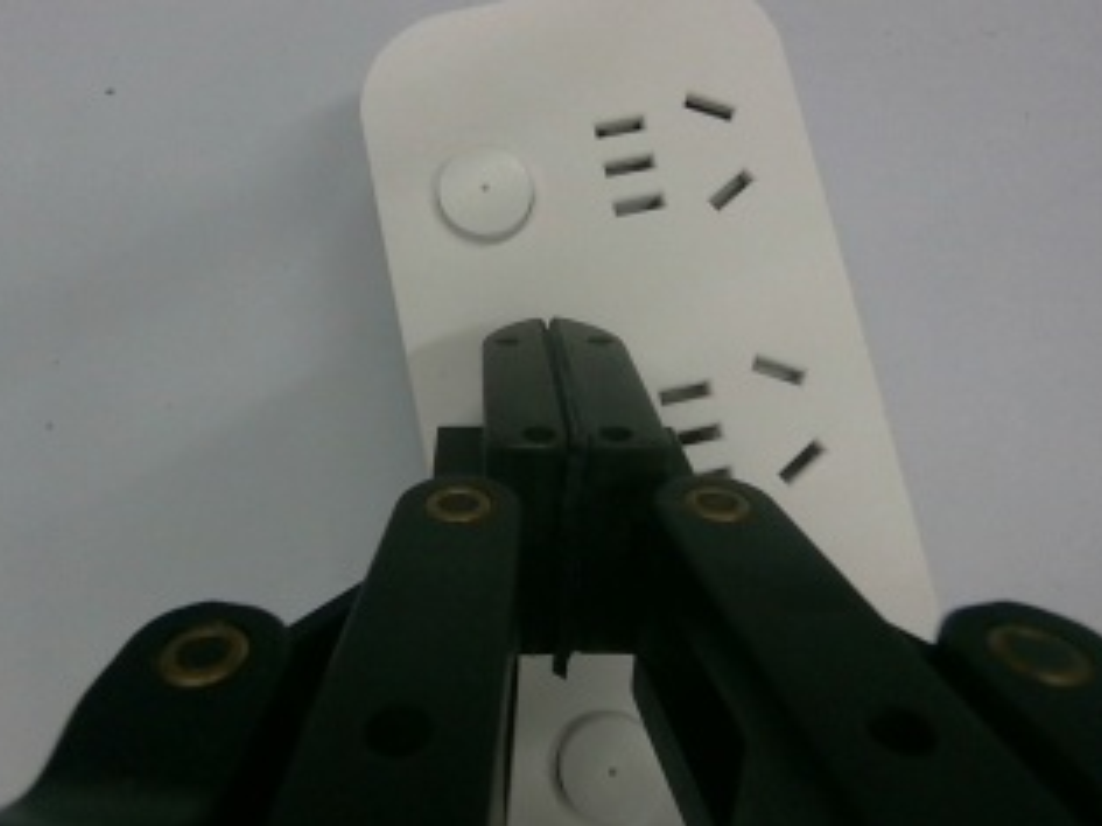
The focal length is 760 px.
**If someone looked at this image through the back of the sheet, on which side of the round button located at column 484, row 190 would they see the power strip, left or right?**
left

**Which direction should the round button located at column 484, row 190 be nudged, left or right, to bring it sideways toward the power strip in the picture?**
right

